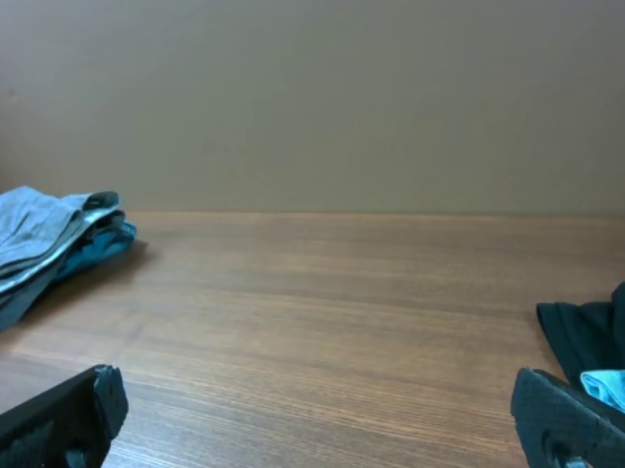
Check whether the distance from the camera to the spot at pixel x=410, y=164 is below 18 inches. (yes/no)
No.
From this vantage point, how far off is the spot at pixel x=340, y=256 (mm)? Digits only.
542
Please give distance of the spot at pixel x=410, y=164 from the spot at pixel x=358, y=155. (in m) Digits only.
0.08
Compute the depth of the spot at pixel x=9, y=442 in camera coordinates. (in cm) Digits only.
6
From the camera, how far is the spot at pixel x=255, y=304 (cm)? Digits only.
47
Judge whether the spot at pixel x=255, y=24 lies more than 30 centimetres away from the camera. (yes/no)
Yes.
